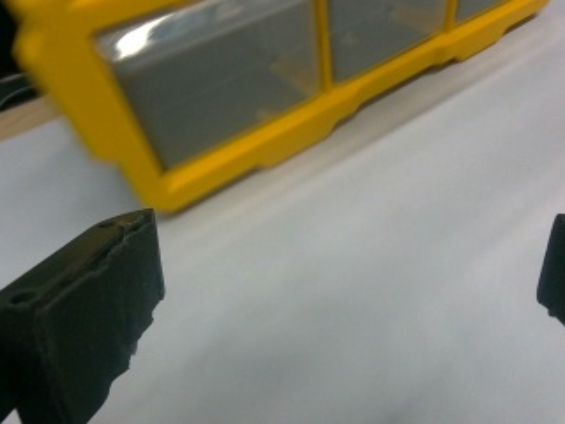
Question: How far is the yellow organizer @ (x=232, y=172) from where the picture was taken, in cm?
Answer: 23.7 centimetres.

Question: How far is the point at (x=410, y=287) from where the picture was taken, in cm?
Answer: 18.5 centimetres.

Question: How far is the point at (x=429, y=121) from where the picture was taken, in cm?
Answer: 26.6 centimetres.

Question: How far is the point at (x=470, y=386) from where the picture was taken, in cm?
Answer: 15.1 centimetres.

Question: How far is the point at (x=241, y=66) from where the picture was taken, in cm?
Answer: 20.7 centimetres.

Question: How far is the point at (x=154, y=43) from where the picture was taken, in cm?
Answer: 16.8 centimetres.

